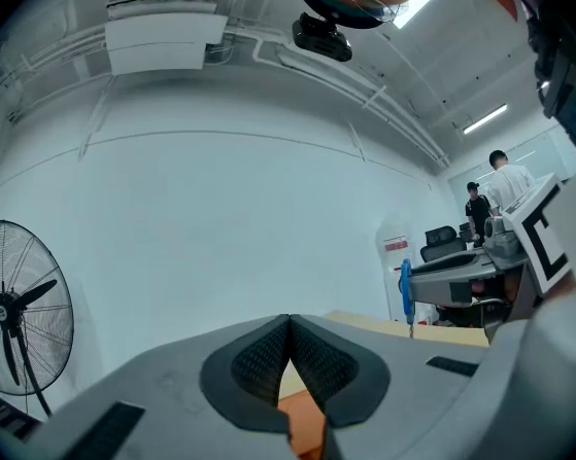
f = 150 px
Hey, which is nearer the camera, the point at (269,127) or the point at (258,166)?

point at (258,166)

Pick the nearer of the point at (163,223) and the point at (418,190).

point at (163,223)

I'd like the distance from the camera to the point at (162,172). I need it in inches. No need to be exact. Leave out the unit.

28

How far from the camera would you say the point at (215,210) is, in inches? No need to be exact. Leave out the unit.

31

Find the distance between the point at (192,210) and the camera. I need it in inches. No need to be exact. Leave out the unit.

29

